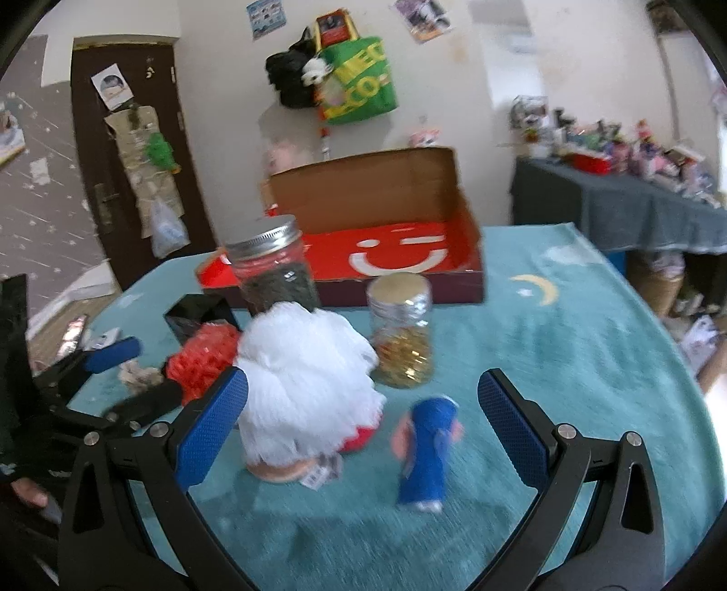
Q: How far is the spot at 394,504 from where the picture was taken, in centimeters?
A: About 12.7 centimeters.
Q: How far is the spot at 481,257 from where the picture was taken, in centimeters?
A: About 24.1 centimeters.
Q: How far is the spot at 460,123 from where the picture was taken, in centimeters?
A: About 107.7 centimeters.
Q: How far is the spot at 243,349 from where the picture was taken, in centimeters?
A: About 14.3 centimeters.
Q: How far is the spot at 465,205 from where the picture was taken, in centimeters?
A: About 33.9 centimeters.
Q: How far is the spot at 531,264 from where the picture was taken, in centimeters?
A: About 32.4 centimeters.
